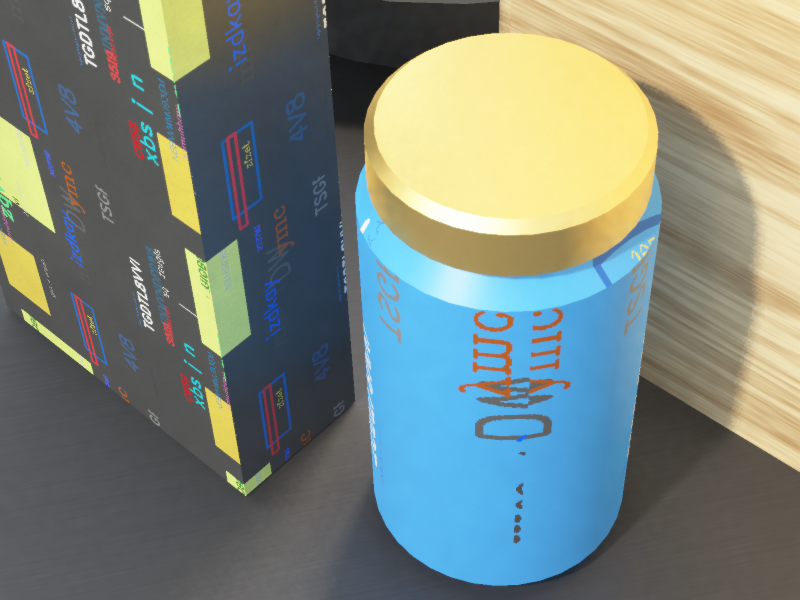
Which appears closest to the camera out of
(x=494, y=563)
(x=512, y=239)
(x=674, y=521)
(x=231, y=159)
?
(x=512, y=239)

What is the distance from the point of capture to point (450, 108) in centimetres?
30.4

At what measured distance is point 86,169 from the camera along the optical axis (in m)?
0.345

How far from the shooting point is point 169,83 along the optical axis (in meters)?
0.295

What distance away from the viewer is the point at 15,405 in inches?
16.32

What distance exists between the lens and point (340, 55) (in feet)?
1.644

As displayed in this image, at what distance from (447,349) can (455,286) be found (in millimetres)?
16

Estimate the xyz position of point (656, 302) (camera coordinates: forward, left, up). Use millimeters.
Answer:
(393, -63, -1)

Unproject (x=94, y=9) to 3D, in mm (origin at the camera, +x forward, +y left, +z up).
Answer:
(299, 57, 54)

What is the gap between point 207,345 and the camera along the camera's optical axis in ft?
1.164

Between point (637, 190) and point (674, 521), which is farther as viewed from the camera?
point (674, 521)

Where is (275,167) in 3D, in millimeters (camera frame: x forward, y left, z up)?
(331, 26, 27)

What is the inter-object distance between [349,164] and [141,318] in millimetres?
116

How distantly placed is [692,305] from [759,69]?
7.7 cm

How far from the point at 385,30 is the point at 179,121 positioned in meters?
0.179

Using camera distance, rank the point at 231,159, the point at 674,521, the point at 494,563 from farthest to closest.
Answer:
the point at 674,521 > the point at 494,563 > the point at 231,159

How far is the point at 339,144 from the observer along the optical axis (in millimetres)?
476

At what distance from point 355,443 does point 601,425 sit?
0.088m

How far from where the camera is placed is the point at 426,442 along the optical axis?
0.336m

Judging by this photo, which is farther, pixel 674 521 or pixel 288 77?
pixel 674 521

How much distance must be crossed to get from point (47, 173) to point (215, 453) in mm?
80

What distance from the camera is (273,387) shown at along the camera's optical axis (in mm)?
377

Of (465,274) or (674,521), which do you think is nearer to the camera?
(465,274)
